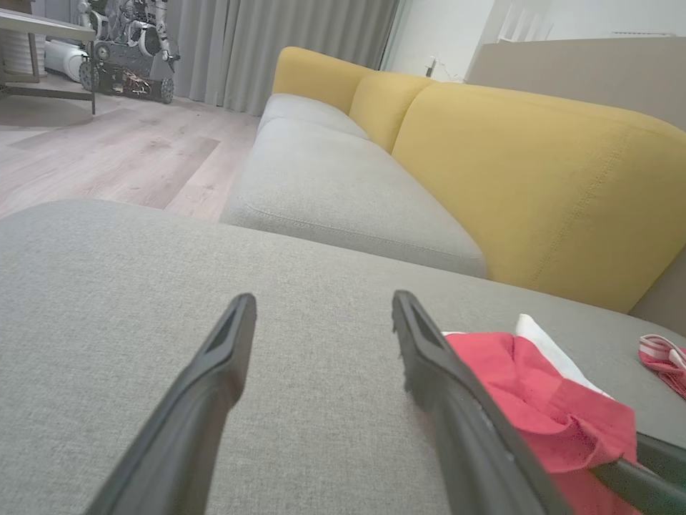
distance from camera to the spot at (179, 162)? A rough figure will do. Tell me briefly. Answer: Estimated at 1.7 meters.
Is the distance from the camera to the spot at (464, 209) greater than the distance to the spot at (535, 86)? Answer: no
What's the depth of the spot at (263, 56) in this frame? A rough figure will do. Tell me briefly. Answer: 3.3 meters, roughly.
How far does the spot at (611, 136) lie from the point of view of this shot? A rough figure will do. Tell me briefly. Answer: The camera is 0.6 meters from the spot at (611, 136).
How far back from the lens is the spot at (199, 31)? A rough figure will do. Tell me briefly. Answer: About 3.1 meters.
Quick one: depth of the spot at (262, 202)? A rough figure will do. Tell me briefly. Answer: The depth is 0.7 meters.
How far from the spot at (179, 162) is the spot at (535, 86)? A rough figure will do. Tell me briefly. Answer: Looks like 1.6 meters.
